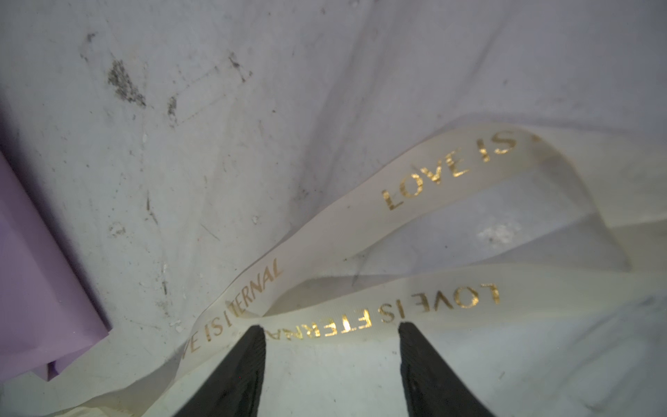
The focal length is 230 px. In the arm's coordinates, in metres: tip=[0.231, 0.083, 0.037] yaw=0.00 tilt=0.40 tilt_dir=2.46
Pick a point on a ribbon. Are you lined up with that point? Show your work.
Ribbon: pixel (360, 317)
Where the gripper would land: (341, 300)
Error right in the picture ≈ 0.009 m
Error up in the picture ≈ -0.006 m
Picture right, in the arm's axes = (cos(yaw), sin(yaw)) = (cos(0.00), sin(0.00)) = (1.000, 0.000)
Picture up, in the arm's axes = (-sin(yaw), cos(yaw)) = (0.000, 1.000)
Move = error right × picture right + error up × picture up = 0.009 × (1.000, 0.000) + (-0.006) × (0.000, 1.000) = (0.009, -0.006) m
Target = tip + move = (0.231, 0.083) + (0.009, -0.006) = (0.240, 0.077) m
Length of the move = √(0.009² + (-0.006)²) = 0.011 m
Lined up (within 0.02 m)? 0.011 < 0.02, so yes
